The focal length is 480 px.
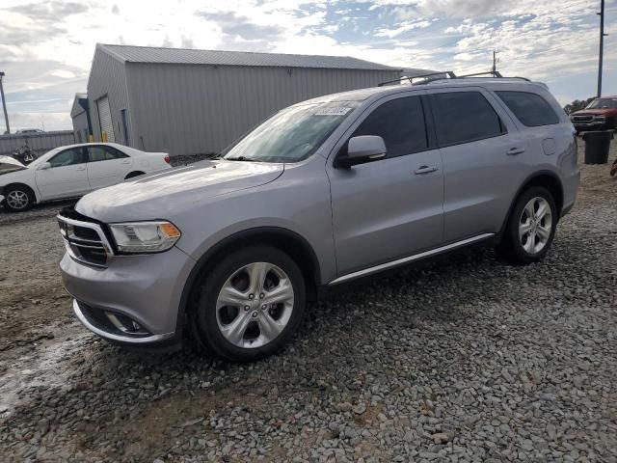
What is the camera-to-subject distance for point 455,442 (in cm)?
237

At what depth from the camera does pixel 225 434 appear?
2.51m

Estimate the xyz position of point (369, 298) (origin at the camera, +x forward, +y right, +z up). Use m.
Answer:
(4.20, 0.54, -0.59)

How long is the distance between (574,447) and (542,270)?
2658 millimetres

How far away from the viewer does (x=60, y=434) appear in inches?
101

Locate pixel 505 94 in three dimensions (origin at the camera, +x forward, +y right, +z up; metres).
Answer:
(4.66, 1.93, 1.34)

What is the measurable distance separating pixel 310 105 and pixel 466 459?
3032mm

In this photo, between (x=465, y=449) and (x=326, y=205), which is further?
(x=326, y=205)

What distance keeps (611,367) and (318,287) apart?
6.24 feet

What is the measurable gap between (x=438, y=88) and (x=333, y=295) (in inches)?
83.6

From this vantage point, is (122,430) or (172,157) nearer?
(122,430)

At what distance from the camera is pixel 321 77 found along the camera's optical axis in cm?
2208

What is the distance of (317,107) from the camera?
407 cm

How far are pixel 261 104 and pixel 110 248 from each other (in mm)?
18627

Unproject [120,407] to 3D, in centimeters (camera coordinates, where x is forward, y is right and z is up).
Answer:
(280, -110, -103)

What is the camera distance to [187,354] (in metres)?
3.35

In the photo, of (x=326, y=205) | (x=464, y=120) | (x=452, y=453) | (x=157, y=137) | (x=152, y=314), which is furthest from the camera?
(x=157, y=137)

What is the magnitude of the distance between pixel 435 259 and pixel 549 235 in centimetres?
162

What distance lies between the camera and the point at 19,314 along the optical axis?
4.29 metres

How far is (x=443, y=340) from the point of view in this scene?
3402 millimetres

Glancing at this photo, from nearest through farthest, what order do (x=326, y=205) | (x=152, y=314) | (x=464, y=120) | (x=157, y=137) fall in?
(x=152, y=314), (x=326, y=205), (x=464, y=120), (x=157, y=137)

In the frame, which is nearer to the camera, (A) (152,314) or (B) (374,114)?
(A) (152,314)

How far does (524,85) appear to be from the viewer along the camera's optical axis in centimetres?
487
